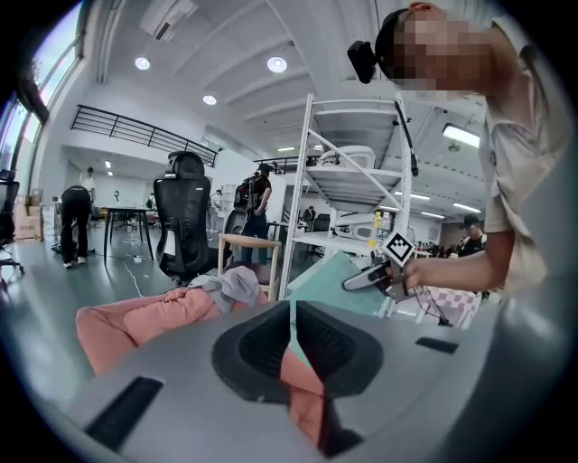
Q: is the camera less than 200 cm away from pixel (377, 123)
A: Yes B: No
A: A
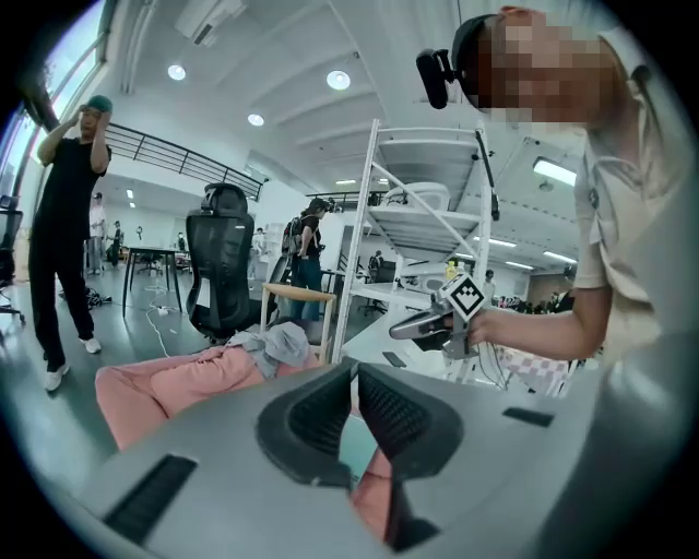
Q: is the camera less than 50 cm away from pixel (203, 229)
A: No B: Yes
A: A
